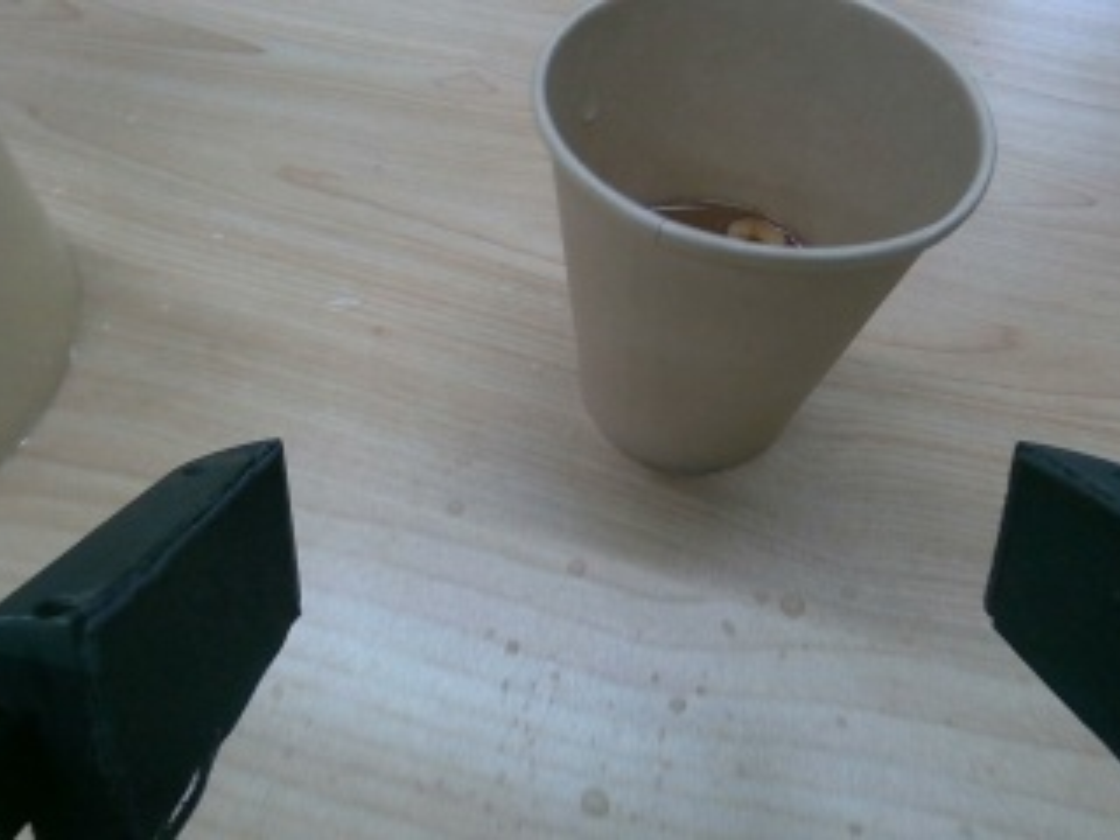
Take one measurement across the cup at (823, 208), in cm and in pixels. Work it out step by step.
Actual span ≈ 6.9 cm
Opposite edges: (566, 251), (987, 181)
Span in pixels = √((987 − 566)² + (251 − 181)²) = 427 px
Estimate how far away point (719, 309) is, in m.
0.123
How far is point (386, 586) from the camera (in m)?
0.164
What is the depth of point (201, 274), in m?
0.209
